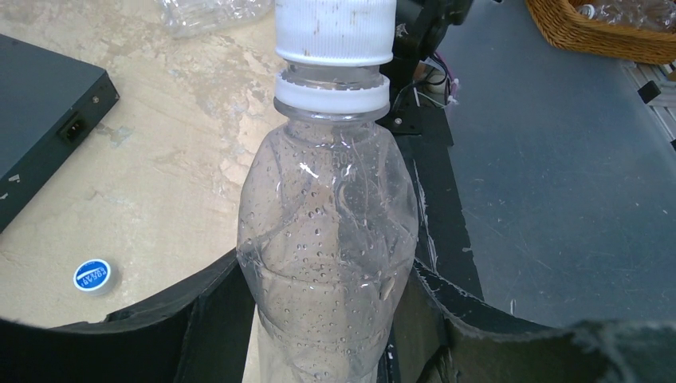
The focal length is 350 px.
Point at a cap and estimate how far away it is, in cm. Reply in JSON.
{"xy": [334, 32], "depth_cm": 7.8}
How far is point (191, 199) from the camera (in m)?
0.368
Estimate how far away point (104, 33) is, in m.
0.457
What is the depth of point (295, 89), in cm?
8.7
